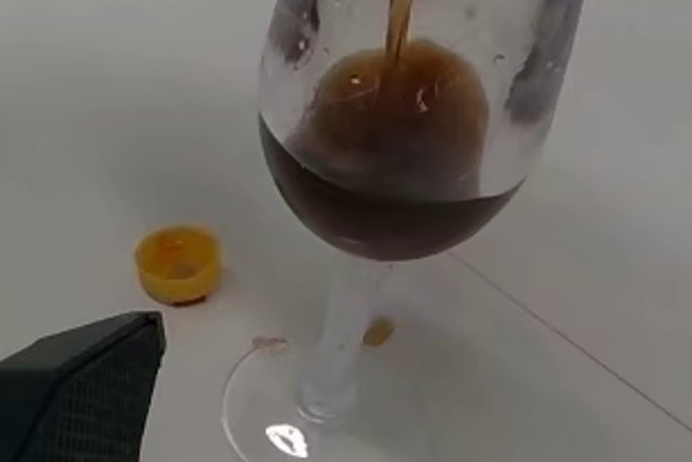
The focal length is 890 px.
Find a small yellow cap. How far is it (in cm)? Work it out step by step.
Location: (181, 260)
Edges: (178, 226), (178, 305)
Size in pixels = 305 - 226 = 79 px
Physical size ≈ 2.9 cm
Depth = focal length · physical size / size in pixels = 890 · 2.9 / 79 = 32.7 cm
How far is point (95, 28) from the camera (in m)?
0.432
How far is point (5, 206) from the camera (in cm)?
33.2
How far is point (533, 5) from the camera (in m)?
0.173
